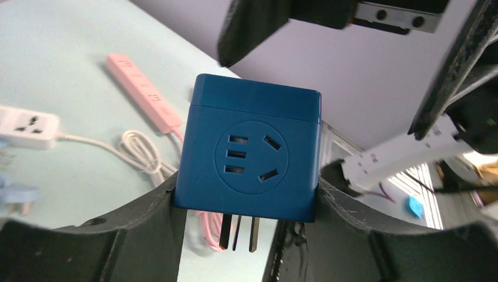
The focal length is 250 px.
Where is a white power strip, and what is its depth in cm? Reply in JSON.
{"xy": [28, 126], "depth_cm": 37.9}
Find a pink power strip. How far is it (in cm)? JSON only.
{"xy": [144, 93], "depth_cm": 50.4}
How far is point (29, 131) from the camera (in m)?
0.376
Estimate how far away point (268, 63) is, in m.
0.735
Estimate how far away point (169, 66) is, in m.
0.627
